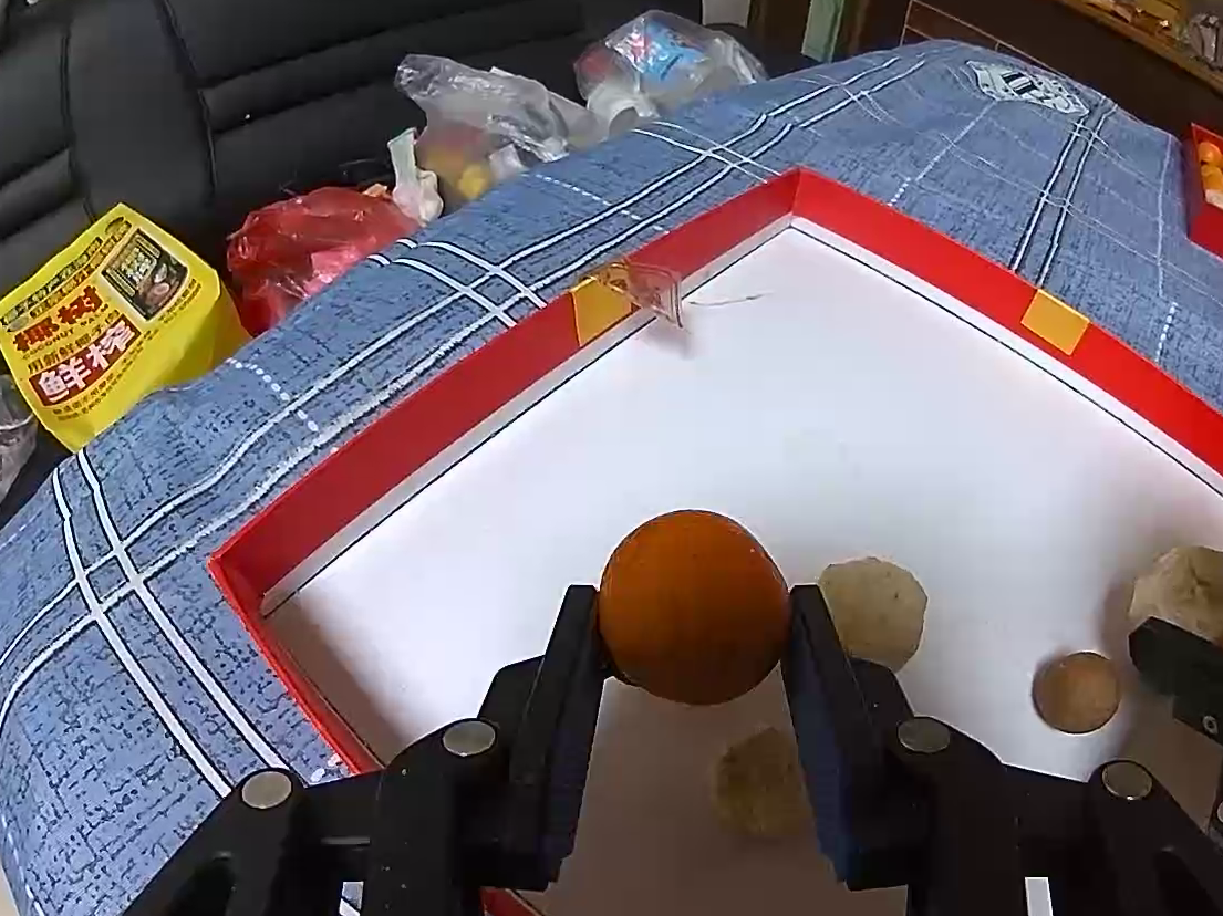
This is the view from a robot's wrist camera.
To get the large red-rimmed white tray at (862,385) over to the yellow bag at (124,315), would it have to go right or left in the image?
A: left B: right
=> A
The yellow bag at (124,315) doesn't move. Which way, right or left, does the orange at (690,610) need to travel in the image to reach it?
A: right B: left
=> B
Take the orange at (690,610) as the reference point: in the frame, is the yellow bag at (124,315) up or down from it?
A: up B: down
=> A
I need to know whether the orange at (690,610) is too wide for fingers that open to 1.9 centimeters. Is it?
A: Yes B: No
=> A
When the orange at (690,610) is moved to the large red-rimmed white tray at (862,385), is the motion up or down in the image?
A: down B: up
=> B
